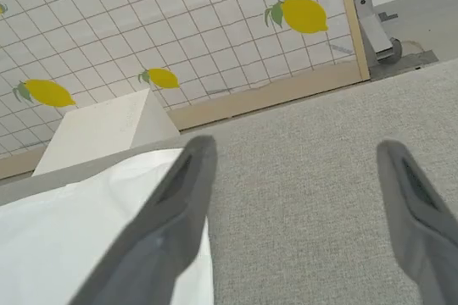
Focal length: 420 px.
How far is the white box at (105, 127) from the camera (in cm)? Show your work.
True size ≈ 25.6 cm
Endpoints: (48, 144), (166, 111)
Size in the image = sqrt((166 - 48)^2 + (144 - 111)^2) = 123 px
Distance = focal length * true size / size in the image = 420 * 25.6 / 123 = 87.4 cm
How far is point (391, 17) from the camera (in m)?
1.04
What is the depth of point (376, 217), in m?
0.26
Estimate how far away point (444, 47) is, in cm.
95.1
